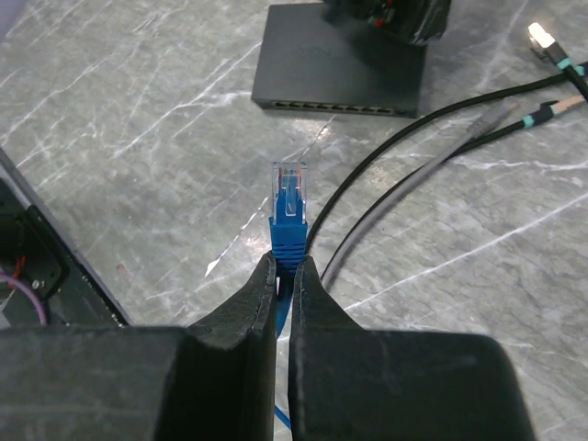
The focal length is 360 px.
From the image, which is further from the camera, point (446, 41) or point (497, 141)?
point (446, 41)

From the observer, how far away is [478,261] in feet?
0.983

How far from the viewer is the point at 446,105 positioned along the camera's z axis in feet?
1.051

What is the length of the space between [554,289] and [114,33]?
56.3 cm

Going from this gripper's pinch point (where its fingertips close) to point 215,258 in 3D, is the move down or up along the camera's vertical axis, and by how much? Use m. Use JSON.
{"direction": "down", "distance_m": 0.024}

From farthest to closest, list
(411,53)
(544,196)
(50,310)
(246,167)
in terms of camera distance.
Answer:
(50,310) → (246,167) → (411,53) → (544,196)

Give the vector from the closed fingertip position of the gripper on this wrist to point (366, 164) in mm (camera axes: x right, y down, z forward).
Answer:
(66, -68, 187)

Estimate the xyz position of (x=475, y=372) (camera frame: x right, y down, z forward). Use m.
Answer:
(0.015, 0.013, 0.031)

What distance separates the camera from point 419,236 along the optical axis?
12.47 inches

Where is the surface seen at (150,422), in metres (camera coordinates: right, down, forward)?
(-0.013, 0.017, 0.030)

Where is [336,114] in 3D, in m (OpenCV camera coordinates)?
(0.035, -0.102, 0.353)

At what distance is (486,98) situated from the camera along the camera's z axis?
1.008 feet

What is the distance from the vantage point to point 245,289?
10.1 centimetres

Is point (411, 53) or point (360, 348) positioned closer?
point (360, 348)

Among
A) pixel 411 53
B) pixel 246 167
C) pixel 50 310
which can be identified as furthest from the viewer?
pixel 50 310

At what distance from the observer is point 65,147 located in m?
0.473

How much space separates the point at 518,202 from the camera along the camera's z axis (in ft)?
0.966

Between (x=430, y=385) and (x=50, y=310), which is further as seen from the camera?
(x=50, y=310)

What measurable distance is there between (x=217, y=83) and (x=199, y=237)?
173 mm

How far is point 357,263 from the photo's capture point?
1.089 feet

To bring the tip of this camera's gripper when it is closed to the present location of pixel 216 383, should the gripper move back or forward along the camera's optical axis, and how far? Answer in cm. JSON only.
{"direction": "back", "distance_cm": 10.0}

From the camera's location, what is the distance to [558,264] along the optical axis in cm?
28.1

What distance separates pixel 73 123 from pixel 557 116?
1.783 feet

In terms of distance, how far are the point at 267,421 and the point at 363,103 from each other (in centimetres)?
29.1

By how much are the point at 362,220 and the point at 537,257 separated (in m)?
0.143

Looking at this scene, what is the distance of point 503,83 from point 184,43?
0.346m

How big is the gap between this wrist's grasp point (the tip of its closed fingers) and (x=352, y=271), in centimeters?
19.3
